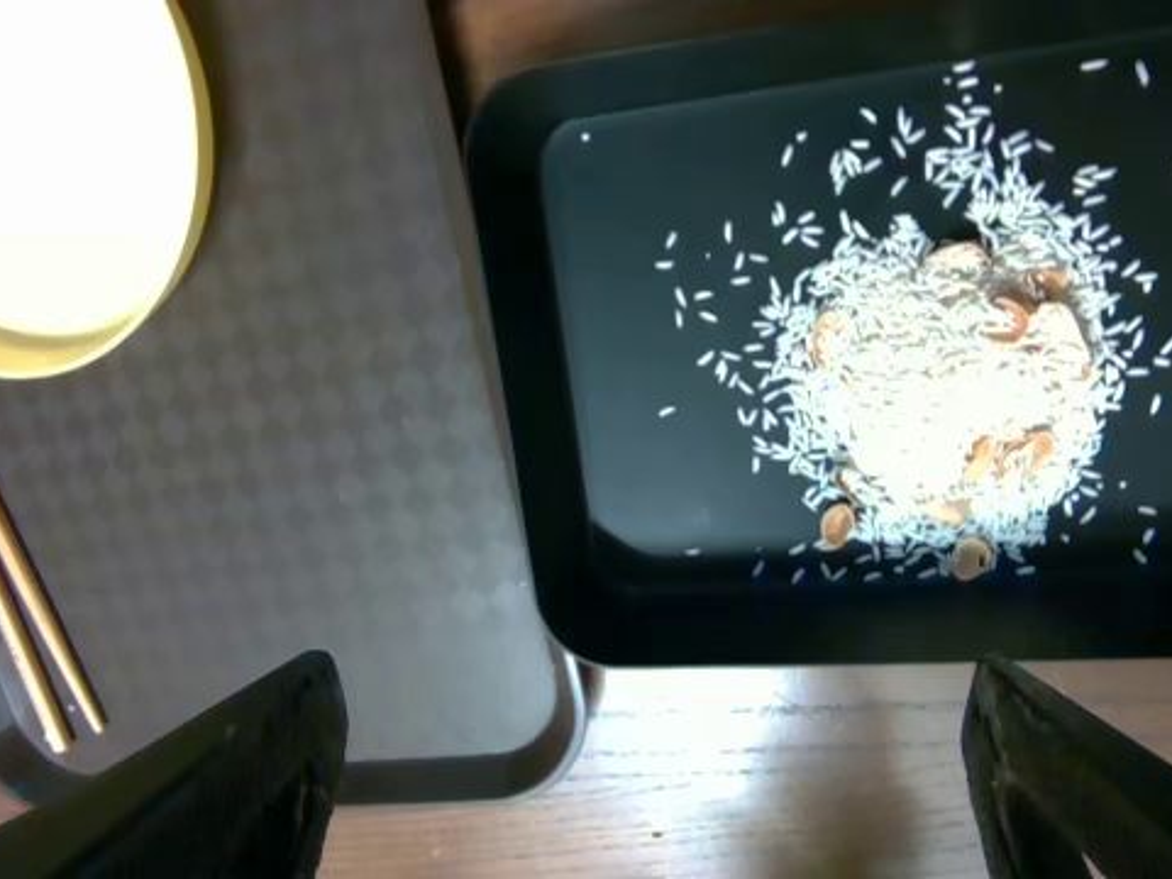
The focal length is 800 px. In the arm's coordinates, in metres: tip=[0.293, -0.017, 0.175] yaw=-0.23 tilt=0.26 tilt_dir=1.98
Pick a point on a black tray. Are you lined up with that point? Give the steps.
Black tray: pixel (628, 142)
Spot straight below the gripper: (733, 421)
Error right in the image ~ -0.036 m
Error up in the image ~ 0.091 m
Image right, in the arm's axes = (cos(yaw), sin(yaw)) = (cos(-0.23), sin(-0.23)) = (0.974, -0.228)
Image up, in the arm's axes = (-sin(yaw), cos(yaw)) = (0.228, 0.974)
Move = error right * image right + error up * image up = -0.036 * (0.974, -0.228) + 0.091 * (0.228, 0.974) = (-0.014, 0.097) m
Goal = tip + move = (0.293, -0.017) + (-0.014, 0.097) = (0.279, 0.080) m
Distance to move = sqrt((-0.014)**2 + 0.097**2) = 0.098 m
Lined up (within 0.02 m)? 0.098 >= 0.02, so no
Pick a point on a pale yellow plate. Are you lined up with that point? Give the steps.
Pale yellow plate: pixel (42, 113)
Spot straight below the gripper: (733, 421)
Error right in the image ~ -0.257 m
Error up in the image ~ 0.107 m
Image right, in the arm's axes = (cos(yaw), sin(yaw)) = (cos(-0.23), sin(-0.23)) = (0.974, -0.228)
Image up, in the arm's axes = (-sin(yaw), cos(yaw)) = (0.228, 0.974)
Move = error right * image right + error up * image up = -0.257 * (0.974, -0.228) + 0.107 * (0.228, 0.974) = (-0.226, 0.163) m
Goal = tip + move = (0.293, -0.017) + (-0.226, 0.163) = (0.067, 0.146) m
Distance to move = sqrt((-0.226)**2 + 0.163**2) = 0.279 m
Lined up (within 0.02 m)? 0.279 >= 0.02, so no
